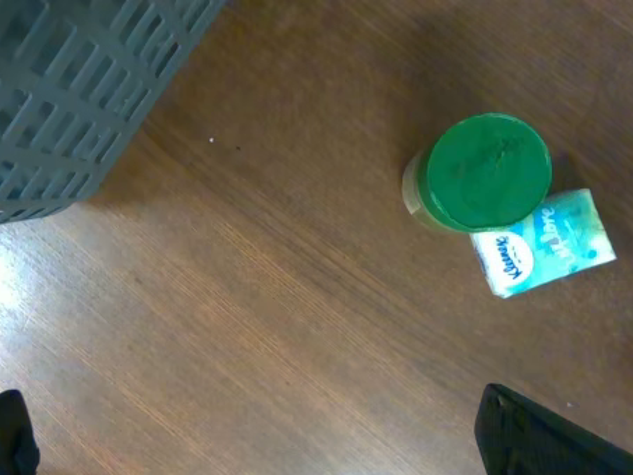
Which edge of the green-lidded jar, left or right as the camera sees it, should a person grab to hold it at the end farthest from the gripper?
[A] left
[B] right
[B]
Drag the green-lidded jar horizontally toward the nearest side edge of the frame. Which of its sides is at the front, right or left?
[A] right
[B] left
[A]
